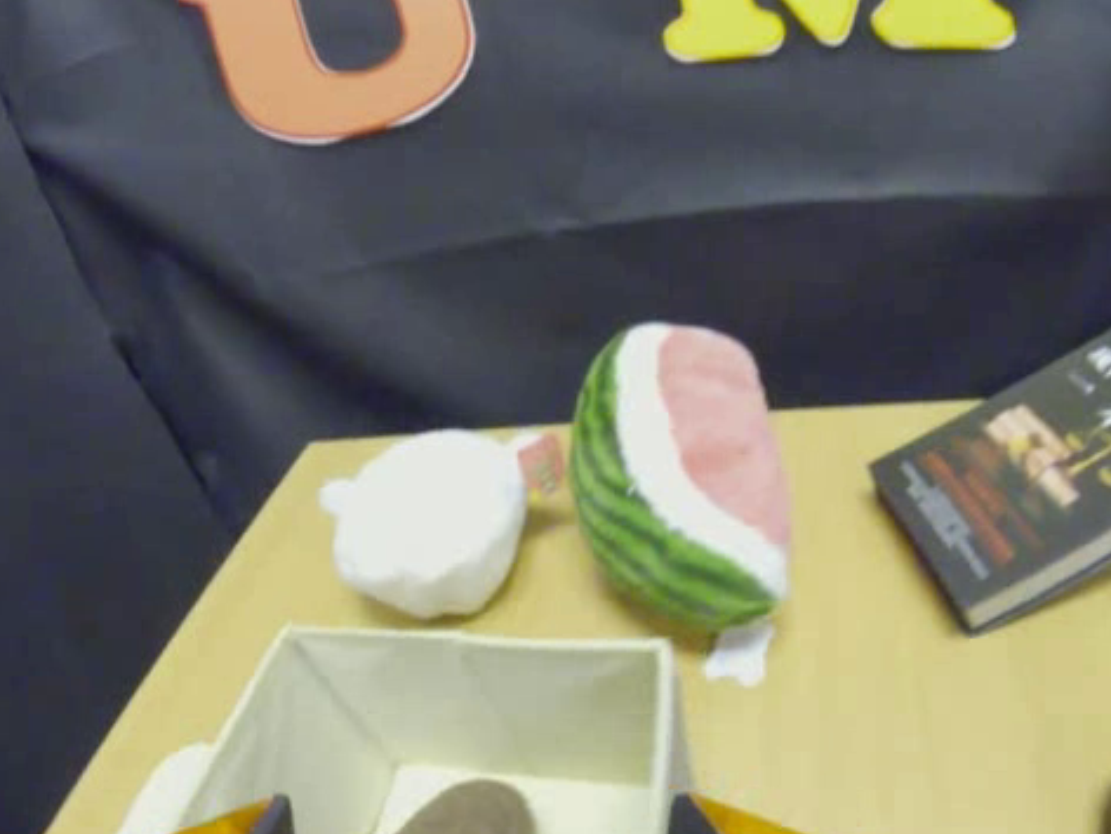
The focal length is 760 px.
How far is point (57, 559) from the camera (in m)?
0.852
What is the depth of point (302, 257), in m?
0.810
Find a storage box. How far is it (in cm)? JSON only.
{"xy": [380, 712], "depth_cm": 38.9}
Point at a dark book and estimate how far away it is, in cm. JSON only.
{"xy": [1050, 477], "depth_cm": 42.6}
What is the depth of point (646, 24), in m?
0.581
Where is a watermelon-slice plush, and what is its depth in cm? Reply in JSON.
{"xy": [683, 512], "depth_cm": 45.1}
